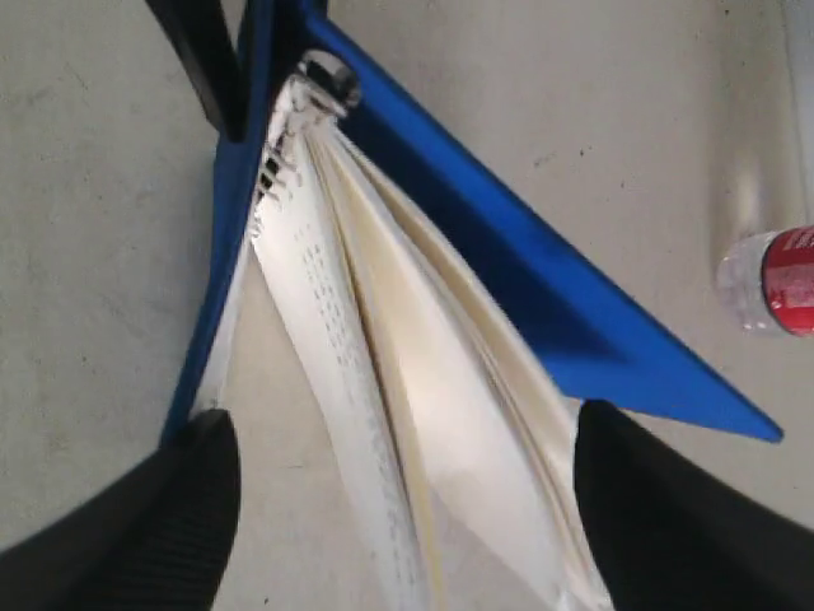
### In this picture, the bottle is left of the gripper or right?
Right

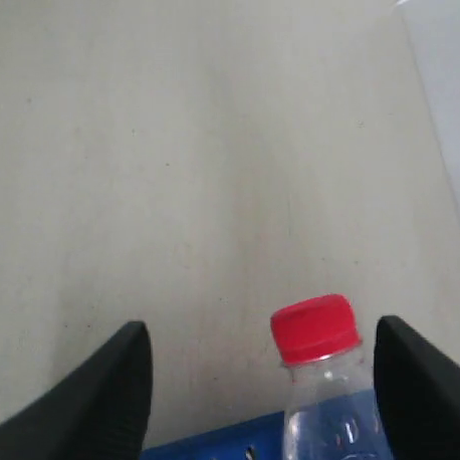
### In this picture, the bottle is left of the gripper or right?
Right

